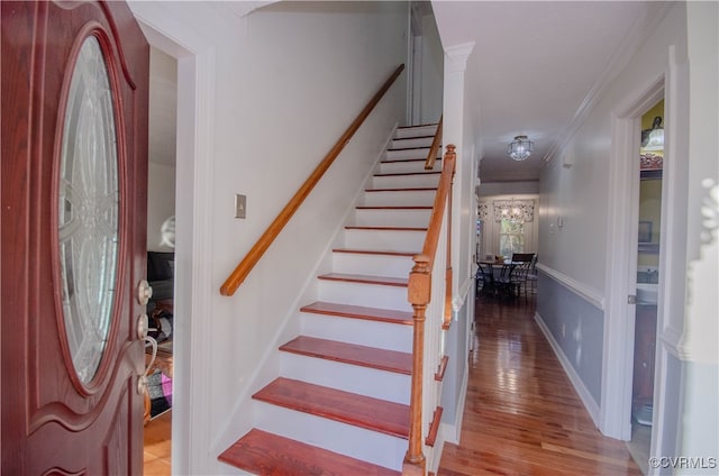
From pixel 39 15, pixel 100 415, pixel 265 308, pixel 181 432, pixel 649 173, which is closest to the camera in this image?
pixel 39 15

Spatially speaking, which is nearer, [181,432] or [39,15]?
[39,15]

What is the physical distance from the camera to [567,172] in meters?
3.68

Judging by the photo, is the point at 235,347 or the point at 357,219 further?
the point at 357,219

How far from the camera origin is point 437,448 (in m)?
2.01

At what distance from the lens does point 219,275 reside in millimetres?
1586

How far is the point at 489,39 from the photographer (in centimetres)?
197

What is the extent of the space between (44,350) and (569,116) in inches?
153

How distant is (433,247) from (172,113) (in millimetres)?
2947

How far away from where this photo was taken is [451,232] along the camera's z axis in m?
2.07

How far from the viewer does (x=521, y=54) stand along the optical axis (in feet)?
7.00

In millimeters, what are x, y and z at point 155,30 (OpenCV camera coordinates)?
(-759, -772, 1261)

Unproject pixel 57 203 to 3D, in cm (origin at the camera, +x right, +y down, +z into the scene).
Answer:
(-56, -6, 62)

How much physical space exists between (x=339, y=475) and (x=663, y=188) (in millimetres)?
1977

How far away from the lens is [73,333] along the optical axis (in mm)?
708

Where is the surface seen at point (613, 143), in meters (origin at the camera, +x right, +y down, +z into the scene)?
(1.74, -0.65, 2.32)

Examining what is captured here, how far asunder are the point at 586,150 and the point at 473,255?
4.95 ft

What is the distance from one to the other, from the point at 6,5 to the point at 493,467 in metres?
2.62

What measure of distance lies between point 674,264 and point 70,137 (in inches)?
82.3

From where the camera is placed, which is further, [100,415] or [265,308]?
[265,308]

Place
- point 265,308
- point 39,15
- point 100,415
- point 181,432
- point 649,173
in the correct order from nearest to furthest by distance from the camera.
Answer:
1. point 39,15
2. point 100,415
3. point 181,432
4. point 265,308
5. point 649,173

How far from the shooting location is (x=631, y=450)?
7.16ft

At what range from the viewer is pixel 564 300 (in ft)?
11.9
